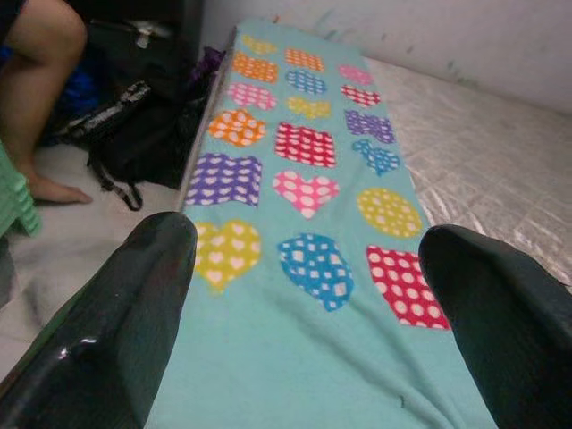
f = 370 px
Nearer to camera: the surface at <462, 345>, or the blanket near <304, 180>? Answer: The surface at <462, 345>.
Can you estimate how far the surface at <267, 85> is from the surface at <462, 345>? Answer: 97.0cm.
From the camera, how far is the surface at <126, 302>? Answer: 6.2cm.
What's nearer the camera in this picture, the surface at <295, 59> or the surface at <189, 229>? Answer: The surface at <189, 229>.
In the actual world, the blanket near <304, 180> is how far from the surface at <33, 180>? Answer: 72.3cm.
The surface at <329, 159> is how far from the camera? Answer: 79.8cm.
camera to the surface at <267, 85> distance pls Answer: 97.2cm.
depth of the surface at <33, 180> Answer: 93.3cm.
